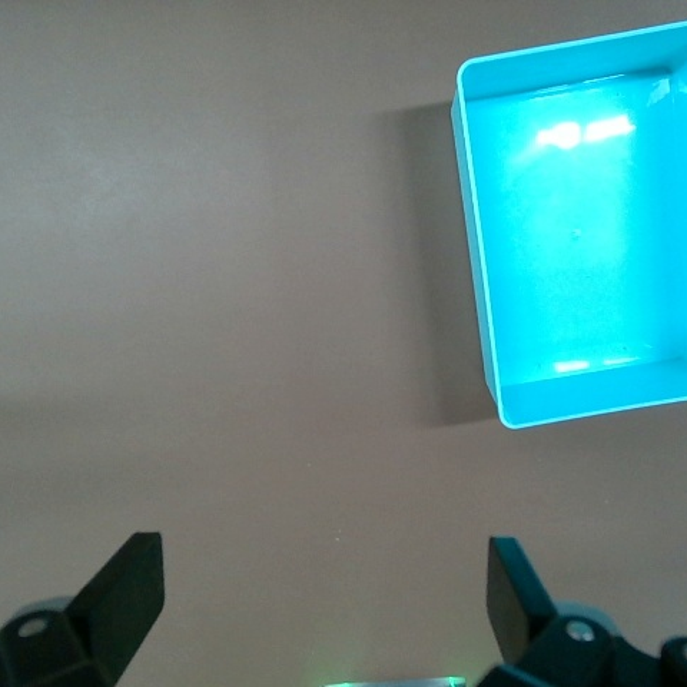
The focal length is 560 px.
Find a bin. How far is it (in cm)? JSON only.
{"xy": [477, 286], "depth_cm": 55.5}
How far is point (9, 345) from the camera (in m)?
0.599
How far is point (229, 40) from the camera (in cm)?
54.4
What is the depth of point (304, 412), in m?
0.615
